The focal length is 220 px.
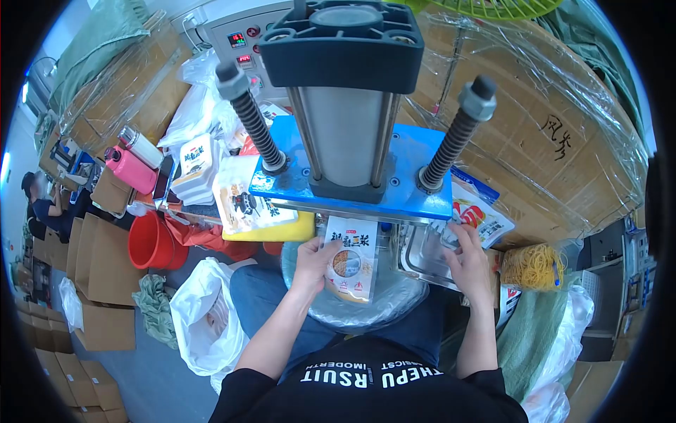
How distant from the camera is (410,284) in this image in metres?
0.493

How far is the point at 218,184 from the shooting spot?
0.400 metres

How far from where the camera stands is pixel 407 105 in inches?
12.51

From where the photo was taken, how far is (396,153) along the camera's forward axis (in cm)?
24.1

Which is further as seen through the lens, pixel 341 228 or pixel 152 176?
pixel 152 176

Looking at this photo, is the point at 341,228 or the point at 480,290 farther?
the point at 341,228

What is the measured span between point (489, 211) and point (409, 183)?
208 millimetres

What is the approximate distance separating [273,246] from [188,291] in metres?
0.403

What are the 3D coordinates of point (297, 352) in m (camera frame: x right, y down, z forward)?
(-0.081, 0.331, 0.412)

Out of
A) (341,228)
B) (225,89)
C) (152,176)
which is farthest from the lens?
(152,176)

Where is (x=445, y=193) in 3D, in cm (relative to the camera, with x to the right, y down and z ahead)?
(12.6, -1.6, 21.9)

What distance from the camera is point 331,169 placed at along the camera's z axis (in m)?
0.187

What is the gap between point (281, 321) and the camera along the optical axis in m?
0.312

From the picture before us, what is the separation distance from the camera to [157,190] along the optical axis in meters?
0.537

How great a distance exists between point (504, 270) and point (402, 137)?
1.087 ft

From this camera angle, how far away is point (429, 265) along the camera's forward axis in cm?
40.9

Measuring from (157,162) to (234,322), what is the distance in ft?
2.000

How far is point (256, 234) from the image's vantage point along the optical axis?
0.434 m

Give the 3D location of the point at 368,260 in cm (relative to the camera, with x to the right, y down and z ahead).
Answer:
(6.2, 9.1, 36.8)

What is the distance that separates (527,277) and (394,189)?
30.8 cm

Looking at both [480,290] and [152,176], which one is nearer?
[480,290]

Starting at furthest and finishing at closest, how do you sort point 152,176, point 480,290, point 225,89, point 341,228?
point 152,176 → point 341,228 → point 480,290 → point 225,89

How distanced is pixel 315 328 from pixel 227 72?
0.526 m
